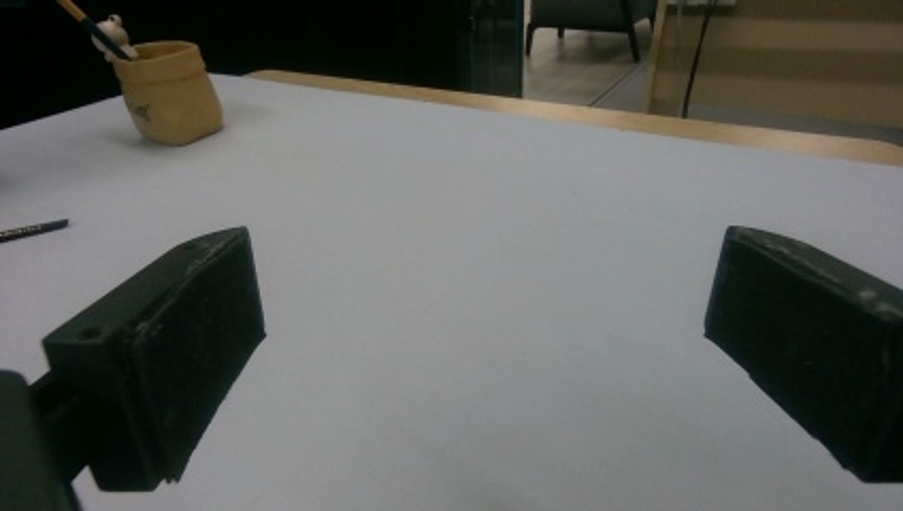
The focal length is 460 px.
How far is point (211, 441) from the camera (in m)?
0.174
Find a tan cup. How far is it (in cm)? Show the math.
Location: (171, 99)
Edges: (149, 43), (188, 142)
Size in pixels = sqrt((188 - 149)^2 + (142 - 43)^2) = 106 px
Actual size: about 10.0 cm
Depth = focal length * actual size / size in pixels = 460 * 10.0 / 106 = 43.4 cm
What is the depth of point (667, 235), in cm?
25.8
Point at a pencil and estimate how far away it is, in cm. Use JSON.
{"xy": [41, 228], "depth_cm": 31.2}
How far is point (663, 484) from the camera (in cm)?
14.7
